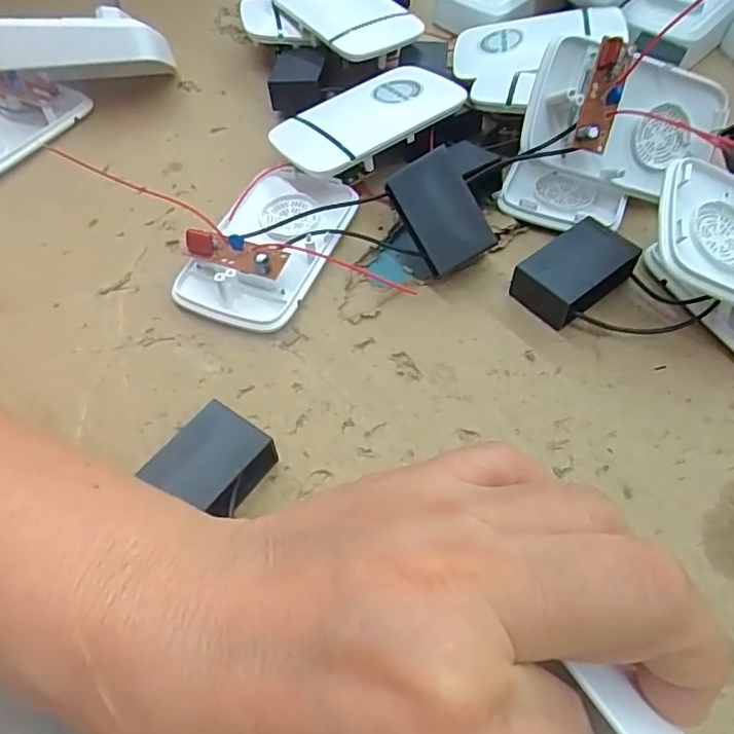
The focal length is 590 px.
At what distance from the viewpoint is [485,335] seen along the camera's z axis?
9.71 inches

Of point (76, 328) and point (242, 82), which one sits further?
point (242, 82)

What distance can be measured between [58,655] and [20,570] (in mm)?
21

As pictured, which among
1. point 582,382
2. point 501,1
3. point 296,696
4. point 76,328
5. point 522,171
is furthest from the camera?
point 501,1

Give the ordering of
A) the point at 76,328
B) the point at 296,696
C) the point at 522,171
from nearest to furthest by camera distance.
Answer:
1. the point at 296,696
2. the point at 76,328
3. the point at 522,171

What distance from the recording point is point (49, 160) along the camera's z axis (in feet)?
1.081

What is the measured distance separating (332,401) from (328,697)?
5.47 inches

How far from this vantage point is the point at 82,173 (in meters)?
0.325

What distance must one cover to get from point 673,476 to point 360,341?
12.9cm

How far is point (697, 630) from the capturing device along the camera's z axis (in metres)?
0.110

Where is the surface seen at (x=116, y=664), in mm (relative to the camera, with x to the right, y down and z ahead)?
(-51, 61, 121)

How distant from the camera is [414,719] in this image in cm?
9.6

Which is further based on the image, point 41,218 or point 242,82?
point 242,82

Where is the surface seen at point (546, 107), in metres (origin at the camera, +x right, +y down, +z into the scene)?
(0.079, -0.114, 0.257)

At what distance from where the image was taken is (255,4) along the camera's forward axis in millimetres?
373

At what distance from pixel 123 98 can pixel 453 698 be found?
0.388 meters

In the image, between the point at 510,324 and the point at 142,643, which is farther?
the point at 510,324

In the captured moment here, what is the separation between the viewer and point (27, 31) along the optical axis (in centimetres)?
32.5

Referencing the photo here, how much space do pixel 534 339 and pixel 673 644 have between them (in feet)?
0.490

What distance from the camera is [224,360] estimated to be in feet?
0.812

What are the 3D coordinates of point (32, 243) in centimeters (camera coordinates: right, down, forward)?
(-16.7, -6.2, 29.3)

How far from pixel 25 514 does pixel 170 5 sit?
1.402 feet

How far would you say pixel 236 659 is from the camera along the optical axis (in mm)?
112
